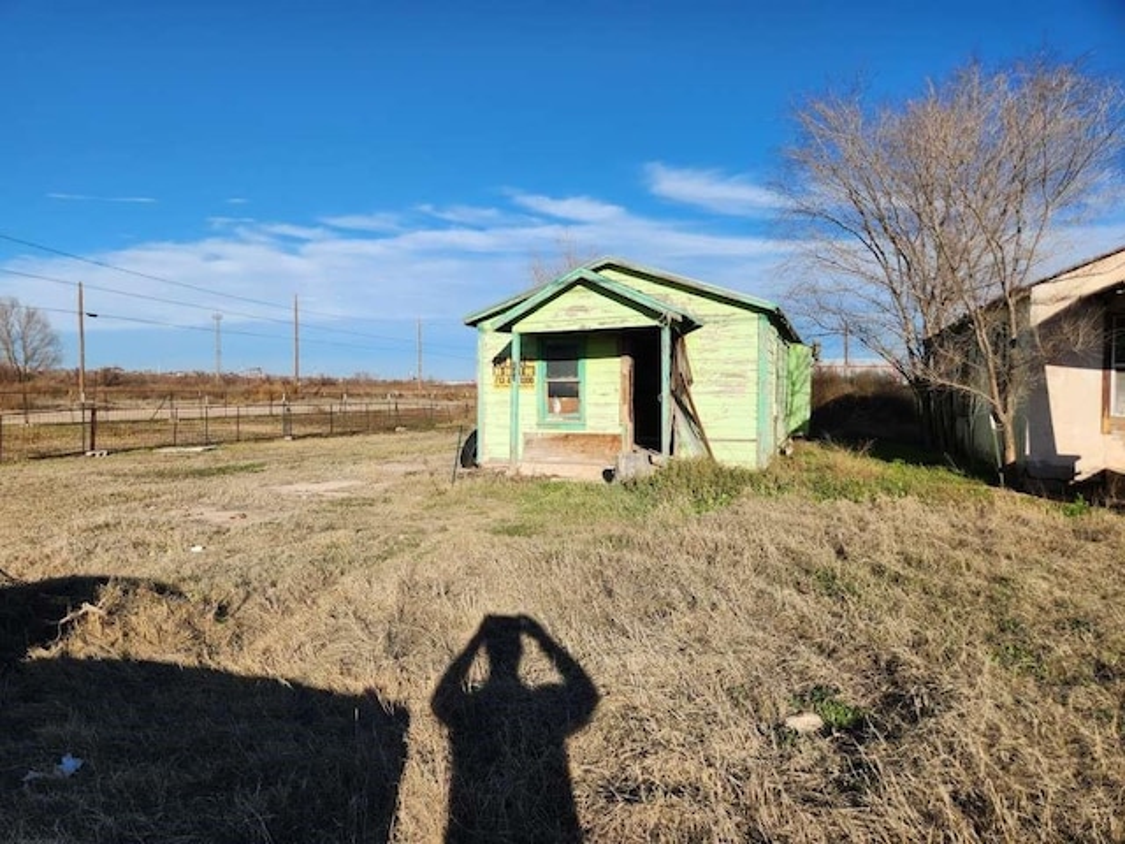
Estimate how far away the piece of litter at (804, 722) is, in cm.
343.4
